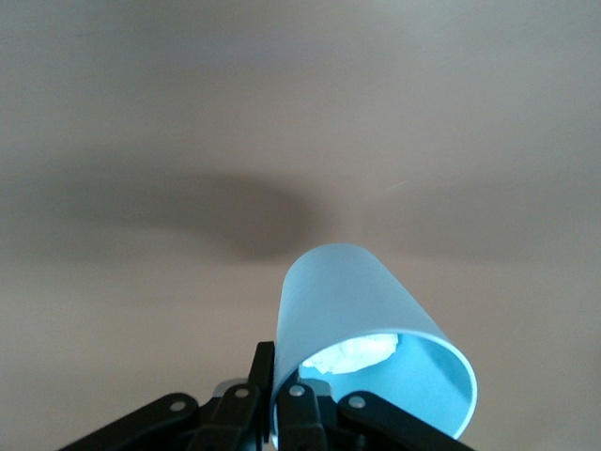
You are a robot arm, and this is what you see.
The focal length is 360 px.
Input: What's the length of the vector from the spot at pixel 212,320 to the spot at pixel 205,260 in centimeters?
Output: 7.4
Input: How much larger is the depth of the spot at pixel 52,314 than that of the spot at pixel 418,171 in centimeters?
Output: 9.4
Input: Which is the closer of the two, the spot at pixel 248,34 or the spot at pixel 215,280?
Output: spot at pixel 248,34
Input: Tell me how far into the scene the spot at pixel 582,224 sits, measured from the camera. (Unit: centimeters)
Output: 26.4
